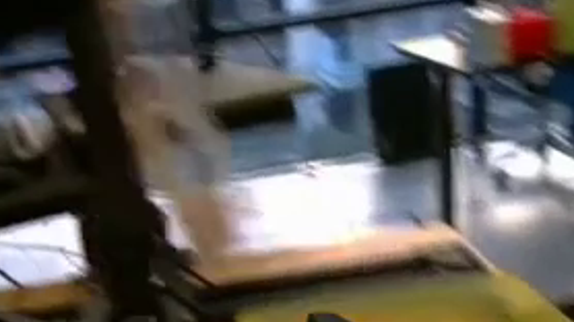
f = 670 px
1. The spot at pixel [554, 159] is how far from the camera in meters?
roughly 3.62 meters
2. Camera-wise, the spot at pixel [560, 290] or the spot at pixel [347, 192], which is closer?
the spot at pixel [560, 290]
3. the spot at pixel [492, 228] vs the spot at pixel [422, 157], which is further away
the spot at pixel [422, 157]
4. Depth reading at the spot at pixel [426, 48] in meters?
roughly 2.73 meters
5. From where this photo was taken, how far away is the spot at pixel [467, 236] in meters?
roughly 3.05 meters
